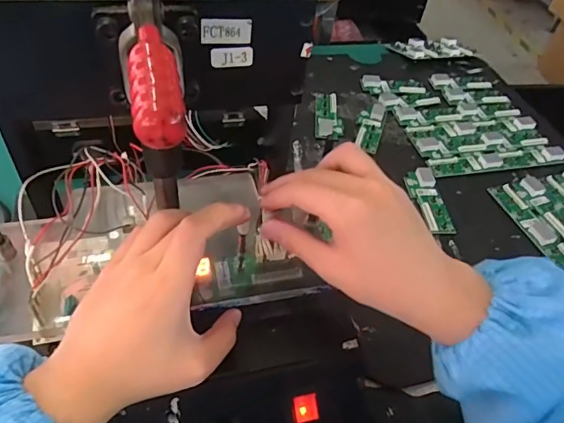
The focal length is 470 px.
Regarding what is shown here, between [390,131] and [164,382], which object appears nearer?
[164,382]

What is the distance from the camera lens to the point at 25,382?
0.844 ft

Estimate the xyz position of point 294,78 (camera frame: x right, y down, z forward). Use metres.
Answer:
(0.008, -0.091, 0.318)

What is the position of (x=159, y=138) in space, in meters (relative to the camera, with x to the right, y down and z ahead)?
(-0.046, -0.028, 0.177)

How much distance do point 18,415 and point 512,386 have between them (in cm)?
25.8

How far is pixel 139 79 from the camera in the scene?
0.625 feet

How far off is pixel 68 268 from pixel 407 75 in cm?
61.2

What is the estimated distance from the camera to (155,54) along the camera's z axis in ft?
0.674

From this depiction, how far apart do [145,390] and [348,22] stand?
1869mm

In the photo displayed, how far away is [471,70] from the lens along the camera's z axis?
2.577ft

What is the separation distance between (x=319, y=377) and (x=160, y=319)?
16.7cm

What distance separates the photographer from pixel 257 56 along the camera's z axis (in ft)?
0.979

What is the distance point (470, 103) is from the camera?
0.707m

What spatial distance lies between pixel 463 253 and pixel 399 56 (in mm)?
420

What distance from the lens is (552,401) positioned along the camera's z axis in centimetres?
25.8

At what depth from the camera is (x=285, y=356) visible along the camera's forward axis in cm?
36.9

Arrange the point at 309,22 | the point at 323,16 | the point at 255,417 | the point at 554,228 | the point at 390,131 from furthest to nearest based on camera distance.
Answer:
1. the point at 323,16
2. the point at 390,131
3. the point at 554,228
4. the point at 255,417
5. the point at 309,22

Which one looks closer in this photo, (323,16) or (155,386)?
(155,386)

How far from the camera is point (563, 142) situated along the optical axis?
0.688 m

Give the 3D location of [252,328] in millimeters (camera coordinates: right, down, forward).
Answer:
(-23, 91, 361)

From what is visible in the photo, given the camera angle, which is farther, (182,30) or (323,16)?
(323,16)

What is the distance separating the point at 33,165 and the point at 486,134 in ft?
1.878

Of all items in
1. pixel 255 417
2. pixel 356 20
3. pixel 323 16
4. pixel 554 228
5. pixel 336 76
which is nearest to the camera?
pixel 255 417
